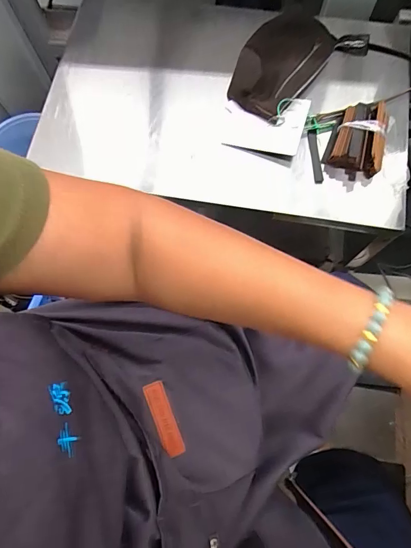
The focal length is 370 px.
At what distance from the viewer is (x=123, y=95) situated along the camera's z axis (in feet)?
2.378

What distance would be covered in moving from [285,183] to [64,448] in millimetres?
592

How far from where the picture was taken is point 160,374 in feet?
1.209

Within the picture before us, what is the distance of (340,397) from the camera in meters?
0.462

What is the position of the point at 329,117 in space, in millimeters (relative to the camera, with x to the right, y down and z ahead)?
(231, -291, 691)

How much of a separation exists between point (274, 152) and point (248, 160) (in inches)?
1.96

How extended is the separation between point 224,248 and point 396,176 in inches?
21.87

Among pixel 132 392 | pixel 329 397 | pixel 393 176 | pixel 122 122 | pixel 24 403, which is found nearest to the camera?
pixel 24 403

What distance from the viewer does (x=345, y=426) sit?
0.843 meters

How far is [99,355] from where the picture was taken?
37.6cm

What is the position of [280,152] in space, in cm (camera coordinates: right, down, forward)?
(13.8, -22.2, 67.9)

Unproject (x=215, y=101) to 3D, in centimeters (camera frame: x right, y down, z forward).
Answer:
(2.0, -33.9, 73.2)

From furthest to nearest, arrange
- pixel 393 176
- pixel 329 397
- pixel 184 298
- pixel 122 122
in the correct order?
pixel 122 122
pixel 393 176
pixel 329 397
pixel 184 298

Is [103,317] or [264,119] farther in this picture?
[264,119]

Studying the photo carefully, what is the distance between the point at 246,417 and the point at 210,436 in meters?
0.043

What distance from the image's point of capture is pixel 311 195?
0.680 m

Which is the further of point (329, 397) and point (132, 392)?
point (329, 397)

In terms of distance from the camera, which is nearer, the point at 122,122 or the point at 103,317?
the point at 103,317

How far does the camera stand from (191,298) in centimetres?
26.8

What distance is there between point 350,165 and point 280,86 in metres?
0.195

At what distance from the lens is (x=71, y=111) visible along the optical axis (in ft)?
2.497

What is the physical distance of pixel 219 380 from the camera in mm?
385

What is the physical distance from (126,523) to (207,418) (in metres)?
0.116
